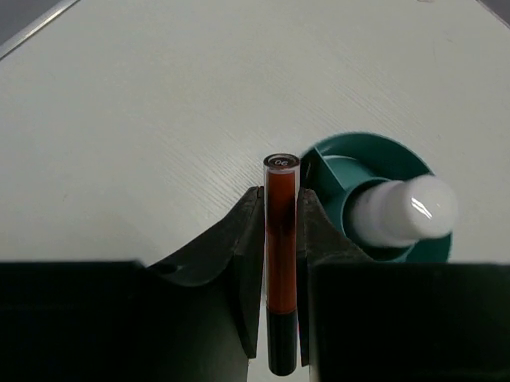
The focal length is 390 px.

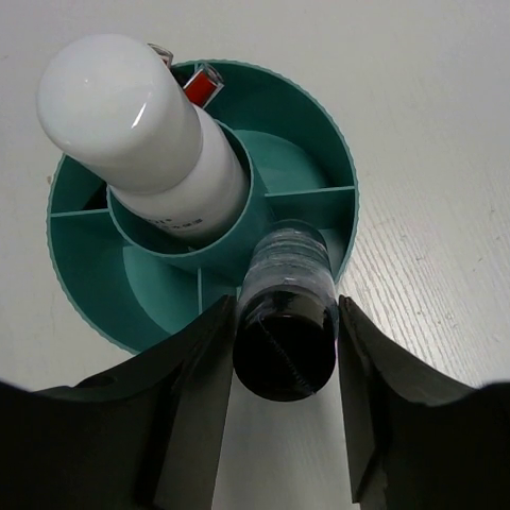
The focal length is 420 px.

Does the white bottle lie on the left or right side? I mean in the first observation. right
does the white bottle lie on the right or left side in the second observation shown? left
